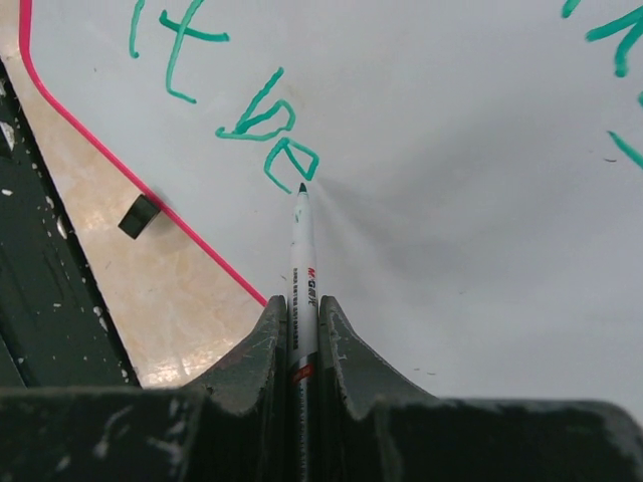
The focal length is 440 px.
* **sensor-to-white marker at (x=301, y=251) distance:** 15.0 cm
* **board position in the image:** (x=496, y=151)
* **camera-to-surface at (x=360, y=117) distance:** 16.1 cm
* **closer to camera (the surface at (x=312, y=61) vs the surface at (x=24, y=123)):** The surface at (x=312, y=61)
